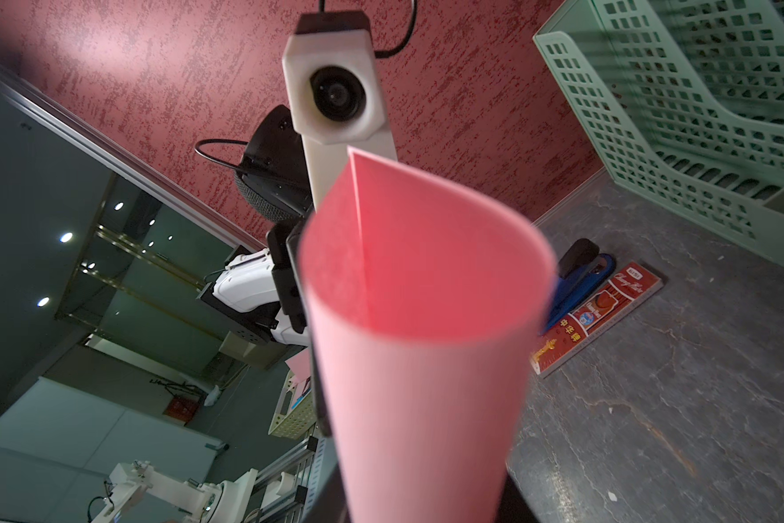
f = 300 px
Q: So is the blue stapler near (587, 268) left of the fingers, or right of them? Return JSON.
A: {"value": "right"}
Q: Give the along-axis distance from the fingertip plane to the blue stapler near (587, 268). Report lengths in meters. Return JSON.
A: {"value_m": 0.329}
